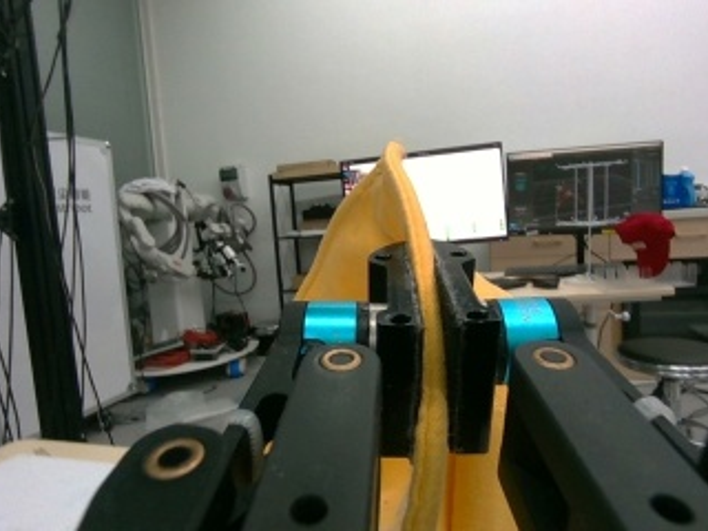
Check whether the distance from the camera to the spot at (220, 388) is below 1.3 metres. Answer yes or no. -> no
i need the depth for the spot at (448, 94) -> 3.2 metres
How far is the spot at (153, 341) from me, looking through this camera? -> 3.1 metres
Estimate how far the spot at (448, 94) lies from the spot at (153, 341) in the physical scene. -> 2.5 metres
